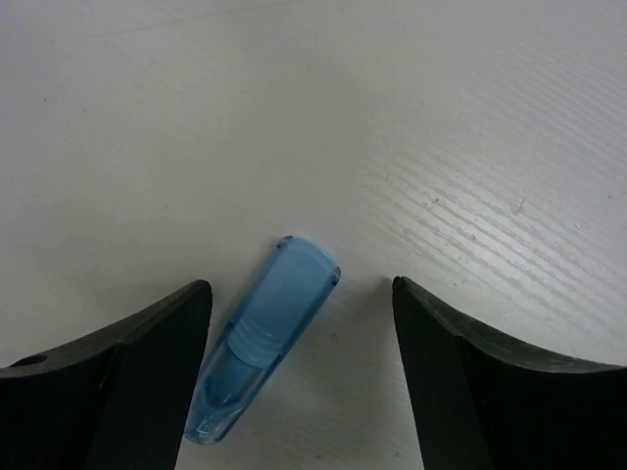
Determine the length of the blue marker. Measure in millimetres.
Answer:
85
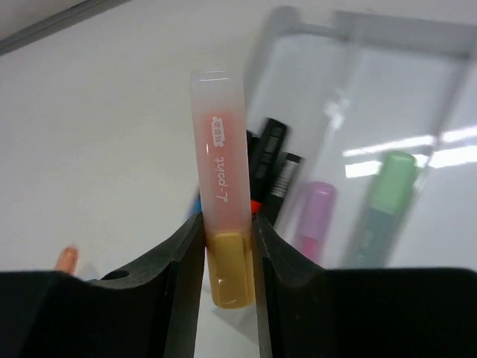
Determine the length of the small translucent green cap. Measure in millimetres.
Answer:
45
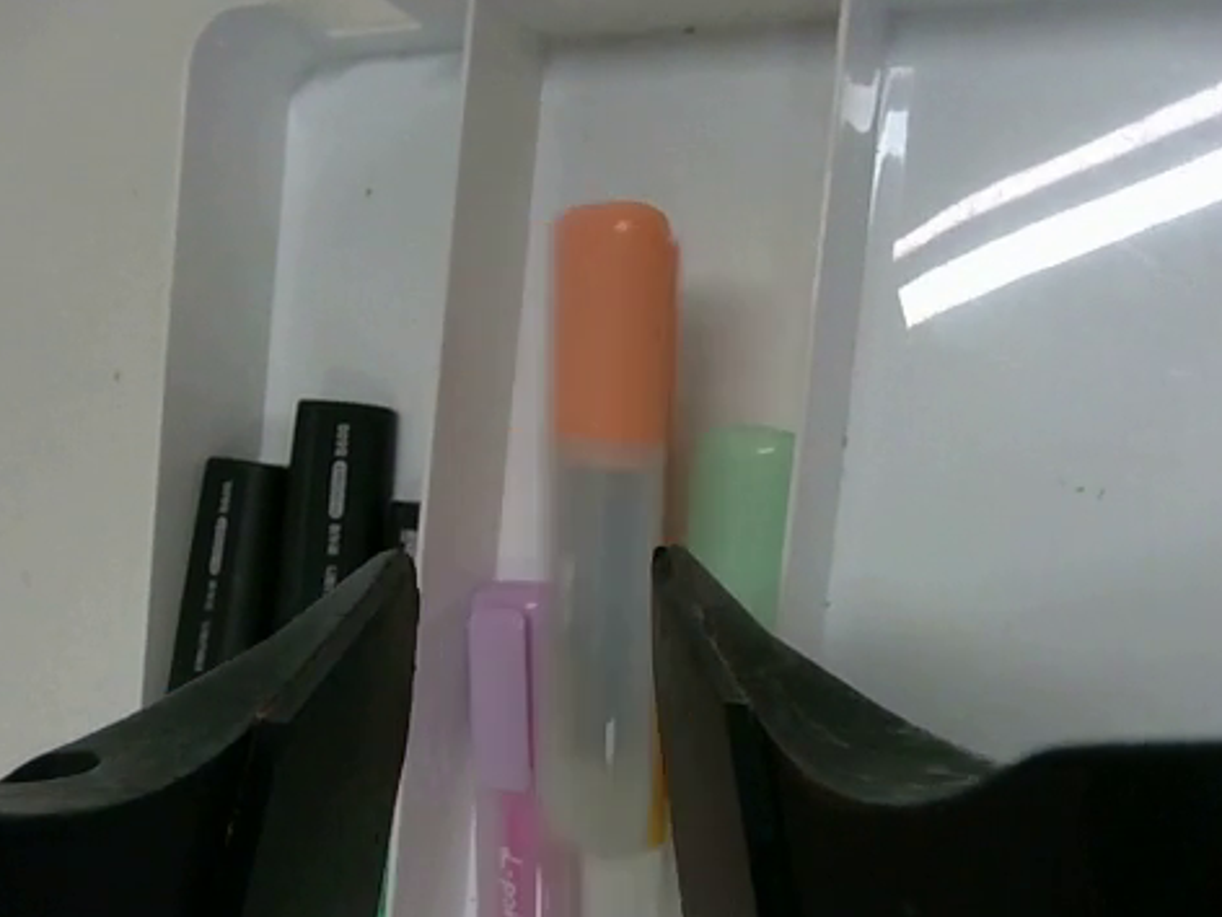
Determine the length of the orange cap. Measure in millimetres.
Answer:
46
